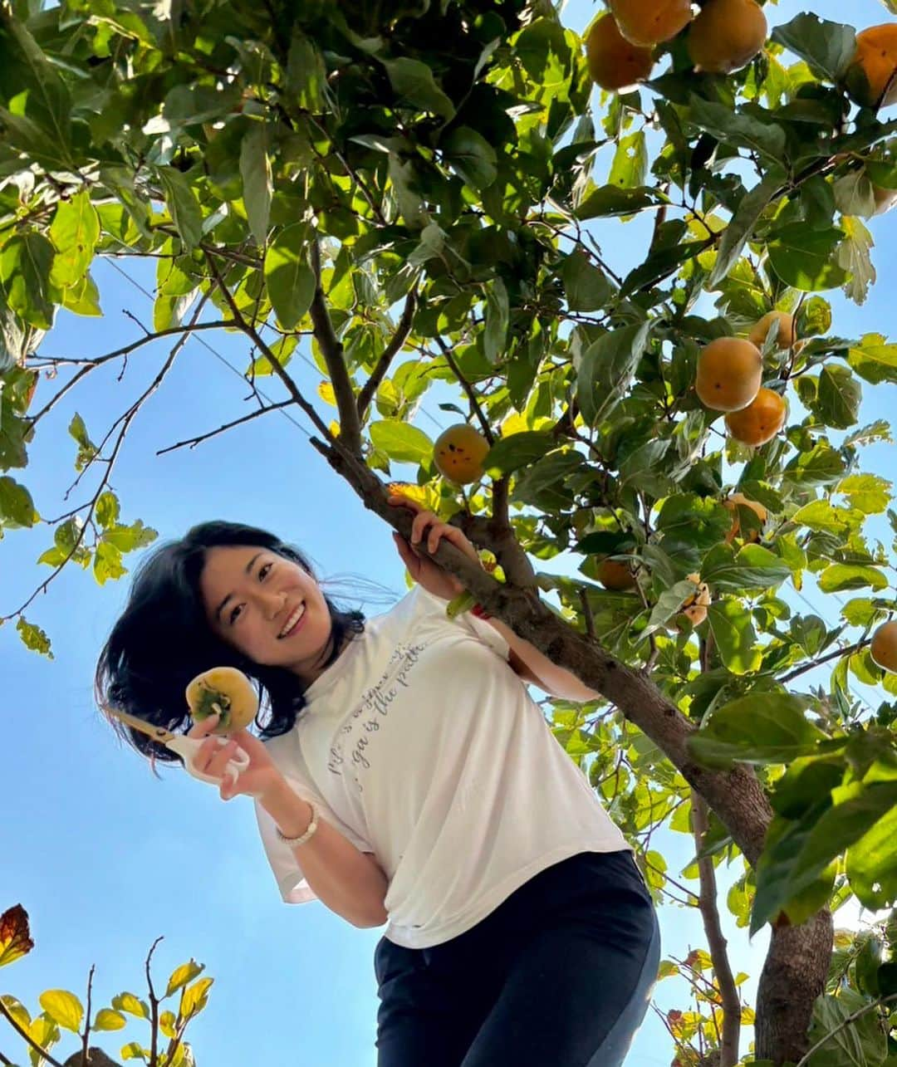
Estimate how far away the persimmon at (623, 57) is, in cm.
131.4
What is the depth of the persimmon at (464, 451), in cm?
158.0
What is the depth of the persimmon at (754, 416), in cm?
145.1
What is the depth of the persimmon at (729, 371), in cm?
129.4
